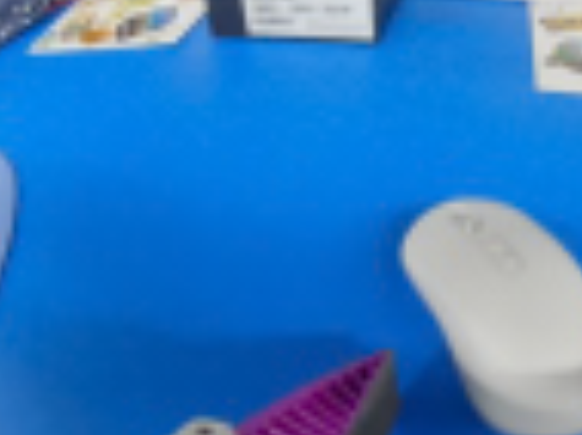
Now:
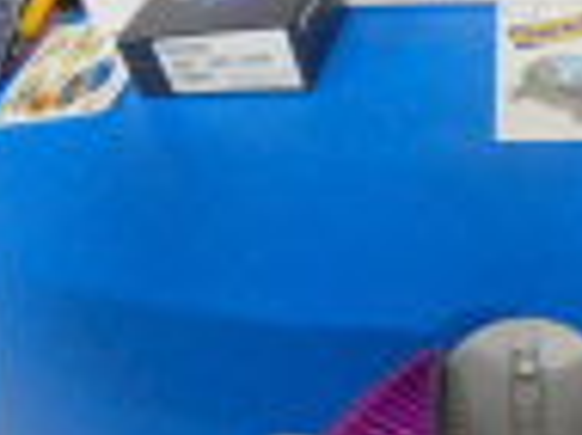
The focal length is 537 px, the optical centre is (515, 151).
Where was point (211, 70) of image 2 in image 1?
[291, 15]
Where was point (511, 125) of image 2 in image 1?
[548, 80]
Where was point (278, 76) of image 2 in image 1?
[353, 28]
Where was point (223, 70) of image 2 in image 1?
[303, 16]
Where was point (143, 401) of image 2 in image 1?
[217, 261]
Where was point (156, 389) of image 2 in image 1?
[232, 251]
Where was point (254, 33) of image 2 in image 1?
out of view
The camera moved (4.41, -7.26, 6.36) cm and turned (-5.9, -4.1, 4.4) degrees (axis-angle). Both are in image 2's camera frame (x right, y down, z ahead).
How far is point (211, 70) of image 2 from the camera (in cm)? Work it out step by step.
In image 1: (291, 15)
Lens distortion: too large to triangulate
Estimated depth ~ 29.4 cm
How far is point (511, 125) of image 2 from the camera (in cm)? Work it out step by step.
In image 1: (548, 80)
Lens distortion: small
Without the rotation = (548, 80) rotated by (5.9, 4.1, -4.4) degrees = (580, 18)
Parallax in y = 18 - 125 = -107 px
Pixels from centre = 18 - 151 = -133 px
Depth = (focal length * move down - pixels from centre * move ahead) / parallax = (537 * (-7.26) - (-133) * 6.36) / (-107) = (-3898.62 - (-845.88)) / (-107) = -3052.74 / (-107) = 28.5 cm
